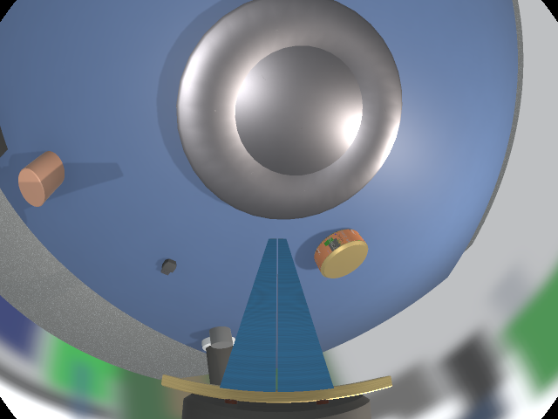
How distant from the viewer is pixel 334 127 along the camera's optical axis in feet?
0.667

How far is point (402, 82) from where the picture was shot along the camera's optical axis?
0.625 feet

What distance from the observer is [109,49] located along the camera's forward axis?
0.099 metres

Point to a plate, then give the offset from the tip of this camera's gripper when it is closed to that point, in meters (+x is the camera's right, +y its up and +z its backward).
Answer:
(289, 106), offset (0.010, 0.118, -0.044)

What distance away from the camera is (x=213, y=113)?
0.159 meters

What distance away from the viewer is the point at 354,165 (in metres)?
0.232

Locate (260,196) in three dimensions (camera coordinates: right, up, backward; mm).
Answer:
(-20, 13, -219)

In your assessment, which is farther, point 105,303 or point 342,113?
point 105,303

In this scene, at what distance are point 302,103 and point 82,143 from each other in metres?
0.225

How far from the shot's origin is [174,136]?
0.553 ft

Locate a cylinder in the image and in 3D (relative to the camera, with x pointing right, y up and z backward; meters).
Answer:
(50, 178), at (-0.224, 0.030, -0.114)

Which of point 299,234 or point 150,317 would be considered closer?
point 299,234

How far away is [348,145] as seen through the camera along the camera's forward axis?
0.221m

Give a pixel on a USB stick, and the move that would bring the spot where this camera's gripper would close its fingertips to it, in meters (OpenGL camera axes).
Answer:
[168,266], offset (-0.146, -0.054, -0.110)

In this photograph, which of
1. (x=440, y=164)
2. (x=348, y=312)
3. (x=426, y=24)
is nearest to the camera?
(x=426, y=24)

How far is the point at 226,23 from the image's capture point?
4.39 inches

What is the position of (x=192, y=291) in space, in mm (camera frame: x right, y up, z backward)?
(-141, -134, -302)

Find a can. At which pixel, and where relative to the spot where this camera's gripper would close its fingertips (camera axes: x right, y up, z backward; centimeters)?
[340,253], offset (8.8, -4.1, -14.9)

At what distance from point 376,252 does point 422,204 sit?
0.445ft

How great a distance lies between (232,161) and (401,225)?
339 millimetres

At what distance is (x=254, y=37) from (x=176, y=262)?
27.5 cm
